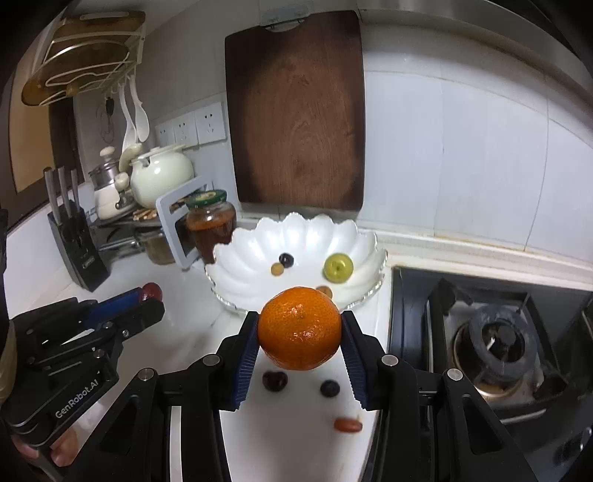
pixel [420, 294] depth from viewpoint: 0.34 metres
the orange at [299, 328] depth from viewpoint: 0.10 metres
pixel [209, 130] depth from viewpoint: 0.44 metres
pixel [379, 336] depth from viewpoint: 0.29 metres
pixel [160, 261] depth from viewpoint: 0.47 metres
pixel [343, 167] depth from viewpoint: 0.37 metres
